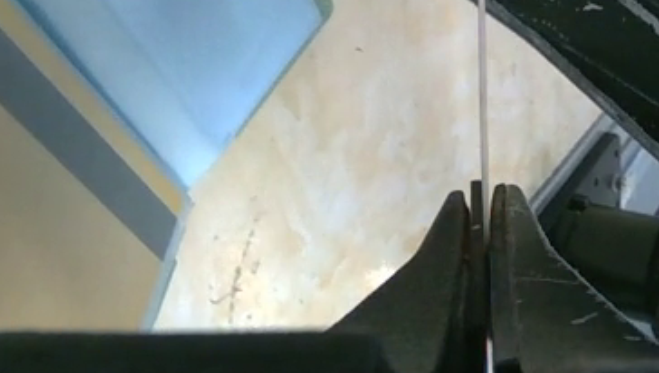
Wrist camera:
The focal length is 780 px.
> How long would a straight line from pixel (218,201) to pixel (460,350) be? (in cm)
approx. 17.0 cm
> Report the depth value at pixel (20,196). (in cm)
approx. 16.3 cm
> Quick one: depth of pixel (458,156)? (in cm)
approx. 35.5 cm
